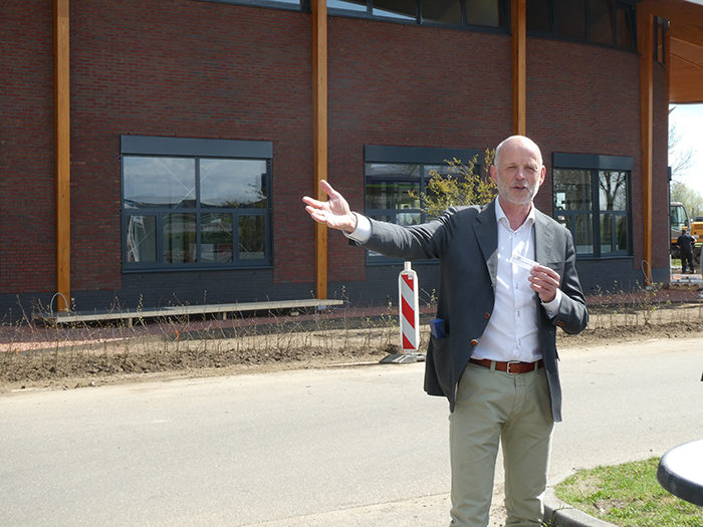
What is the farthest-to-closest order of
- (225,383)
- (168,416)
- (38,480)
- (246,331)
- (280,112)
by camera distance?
(280,112)
(246,331)
(225,383)
(168,416)
(38,480)

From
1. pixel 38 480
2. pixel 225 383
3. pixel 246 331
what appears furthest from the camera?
pixel 246 331

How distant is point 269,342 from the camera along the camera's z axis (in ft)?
35.1

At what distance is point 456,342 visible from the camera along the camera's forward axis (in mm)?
2996

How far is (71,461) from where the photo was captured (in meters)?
5.28

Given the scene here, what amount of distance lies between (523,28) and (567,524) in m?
15.7

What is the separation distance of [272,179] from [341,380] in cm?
781

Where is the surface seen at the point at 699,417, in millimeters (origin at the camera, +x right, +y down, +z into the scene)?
(3257, 1438, 6516)

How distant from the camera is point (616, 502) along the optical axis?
413 cm

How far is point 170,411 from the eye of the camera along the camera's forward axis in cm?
685

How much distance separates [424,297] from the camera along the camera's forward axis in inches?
656

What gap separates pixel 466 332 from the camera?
297 cm

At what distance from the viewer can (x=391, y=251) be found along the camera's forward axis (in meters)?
2.93

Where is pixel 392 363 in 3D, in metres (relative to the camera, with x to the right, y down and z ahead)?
(0.55, 1.36, 9.44)

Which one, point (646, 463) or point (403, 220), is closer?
point (646, 463)

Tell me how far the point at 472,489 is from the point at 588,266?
1683cm

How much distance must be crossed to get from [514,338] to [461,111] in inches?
578

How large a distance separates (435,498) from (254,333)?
7.02 meters

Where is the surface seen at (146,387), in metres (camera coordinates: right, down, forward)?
(-2.36, 1.43, 7.99)

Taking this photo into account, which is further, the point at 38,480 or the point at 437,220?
the point at 38,480

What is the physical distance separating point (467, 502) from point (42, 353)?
7681 millimetres

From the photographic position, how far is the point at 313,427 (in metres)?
6.23
